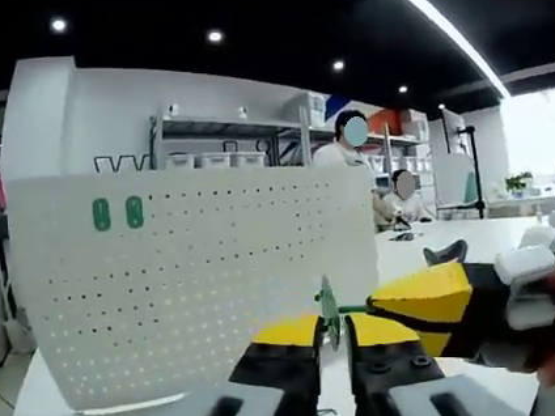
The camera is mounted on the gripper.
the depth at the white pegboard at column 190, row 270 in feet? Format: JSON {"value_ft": 1.3}
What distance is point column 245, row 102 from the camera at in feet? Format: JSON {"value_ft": 10.4}
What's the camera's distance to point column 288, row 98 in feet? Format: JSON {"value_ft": 11.5}
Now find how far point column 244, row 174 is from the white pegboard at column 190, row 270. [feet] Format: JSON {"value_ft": 0.6}
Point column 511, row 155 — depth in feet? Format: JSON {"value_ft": 12.7}
